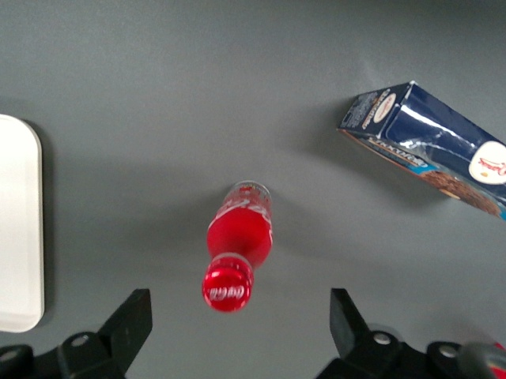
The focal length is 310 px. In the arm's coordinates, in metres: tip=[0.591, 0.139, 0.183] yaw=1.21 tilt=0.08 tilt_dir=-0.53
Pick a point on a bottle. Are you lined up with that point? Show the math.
Bottle: pixel (239, 232)
Where the gripper would land: (239, 279)
Gap right in the picture: about -0.003 m
Gap up in the picture: about 0.011 m
Picture right, in the arm's axes = (cos(yaw), sin(yaw)) = (cos(1.21), sin(1.21)) = (0.353, 0.936)
Picture up, in the arm's axes = (-sin(yaw), cos(yaw)) = (-0.936, 0.353)
Move = gap right * picture right + gap up * picture up = -0.003 * (0.353, 0.936) + 0.011 * (-0.936, 0.353) = (-0.011, 0.001) m
New position = tip + move = (0.591, 0.139) + (-0.011, 0.001) = (0.580, 0.140) m
Length of the move = sqrt((-0.011)^2 + 0.001^2) = 0.011 m
Lined up (within 0.02 m)? 0.011 < 0.02, so yes
